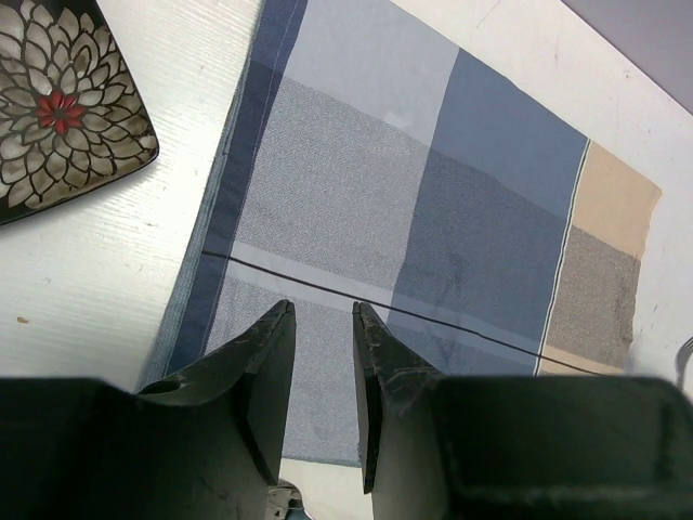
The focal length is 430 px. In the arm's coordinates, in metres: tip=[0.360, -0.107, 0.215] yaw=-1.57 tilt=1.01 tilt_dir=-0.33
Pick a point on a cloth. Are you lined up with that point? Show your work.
Cloth: pixel (388, 173)
Where the gripper would land if lowered vertically: (215, 296)
Error right in the image ≈ 0.151 m
Error up in the image ≈ 0.111 m
Image right, in the arm's axes = (cos(yaw), sin(yaw)) = (cos(-1.57), sin(-1.57)) = (0.001, -1.000)
Image up, in the arm's axes = (-sin(yaw), cos(yaw)) = (1.000, 0.001)
Move = error right × image right + error up × image up = 0.151 × (0.001, -1.000) + 0.111 × (1.000, 0.001) = (0.111, -0.151) m
Goal = tip + move = (0.360, -0.107) + (0.111, -0.151) = (0.471, -0.258) m
Length of the move = √(0.111² + (-0.151)²) = 0.187 m
Lined up (within 0.02 m)? 0.187 ≥ 0.02, so no
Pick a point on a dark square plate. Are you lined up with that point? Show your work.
Dark square plate: pixel (76, 125)
Where the gripper would land if lowered vertically: (215, 296)
Error right in the image ≈ -0.095 m
Error up in the image ≈ 0.116 m
Image right, in the arm's axes = (cos(yaw), sin(yaw)) = (cos(-1.57), sin(-1.57)) = (0.001, -1.000)
Image up, in the arm's axes = (-sin(yaw), cos(yaw)) = (1.000, 0.001)
Move = error right × image right + error up × image up = -0.095 × (0.001, -1.000) + 0.116 × (1.000, 0.001) = (0.116, 0.095) m
Goal = tip + move = (0.360, -0.107) + (0.116, 0.095) = (0.476, -0.012) m
Length of the move = √(0.116² + 0.095²) = 0.150 m
Lined up (within 0.02 m)? 0.150 ≥ 0.02, so no
